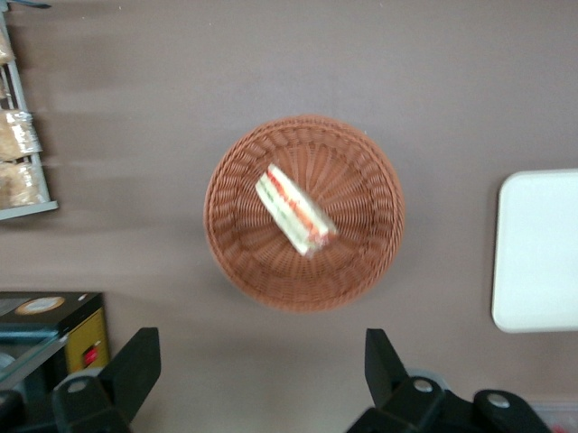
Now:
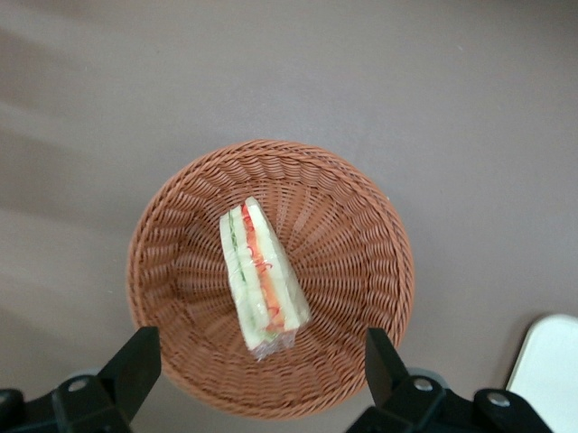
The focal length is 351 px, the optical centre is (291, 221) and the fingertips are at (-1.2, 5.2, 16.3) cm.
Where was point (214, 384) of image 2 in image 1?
[290, 296]
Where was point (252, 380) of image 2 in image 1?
[314, 287]
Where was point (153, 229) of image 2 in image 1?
[215, 207]
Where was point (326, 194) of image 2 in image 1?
[321, 144]
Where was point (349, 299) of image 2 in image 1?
[361, 212]
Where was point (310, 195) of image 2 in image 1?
[310, 148]
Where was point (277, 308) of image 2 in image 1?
[311, 224]
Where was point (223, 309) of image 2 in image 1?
[277, 249]
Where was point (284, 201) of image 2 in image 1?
[293, 159]
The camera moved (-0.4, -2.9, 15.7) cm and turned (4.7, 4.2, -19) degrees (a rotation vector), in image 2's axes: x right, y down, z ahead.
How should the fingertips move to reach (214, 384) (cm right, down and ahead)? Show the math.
Match in image 1: (290, 296)
Lens distortion: small
Corrected for the turn = (290, 296) rotated by (-4.7, -4.2, 19) degrees = (235, 318)
Parallax in y = 318 - 384 = -66 px
Pixels from centre = 318 - 221 = 97 px
Depth = (focal length * move down - pixels from centre * move ahead) / parallax = (351 * (-2.9) - 97 * 15.7) / (-66) = (-1017.9 - 1522.9) / (-66) = -2540.8 / (-66) = 38.5 cm
Right of the camera ≈ -8.5 cm
Down from the camera ≈ 18.1 cm
From the fingertips = (right, down, depth) - fingertips = (-8.5, 18.1, 38.5) - (-1.2, 5.2, 16.3) = (-7.3, 12.9, 22.2) cm
Would the fingertips close on that exact spot? no
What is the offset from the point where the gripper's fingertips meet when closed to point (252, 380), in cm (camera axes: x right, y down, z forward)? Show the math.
Match in image 1: (314, 287)
Lens distortion: small
Corrected for the turn = (314, 287) rotated by (-4.7, -4.2, 19) degrees = (261, 317)
Parallax in y = 317 - 380 = -63 px
Pixels from centre = 317 - 221 = 96 px
Depth = (focal length * move down - pixels from centre * move ahead) / parallax = (351 * (-2.9) - 96 * 15.7) / (-63) = (-1017.9 - 1507.2) / (-63) = -2525.1 / (-63) = 40.1 cm
Right of the camera = (x - centre x) * depth / focal length = (252 - 291) * 40.1 / 351 = -4.5 cm
Down from the camera = (y - centre y) * depth / focal length = (380 - 221) * 40.1 / 351 = 18.2 cm
From the fingertips = (right, down, depth) - fingertips = (-4.5, 18.2, 40.1) - (-1.2, 5.2, 16.3) = (-3.3, 13.0, 23.8) cm
Would the fingertips close on that exact spot? no
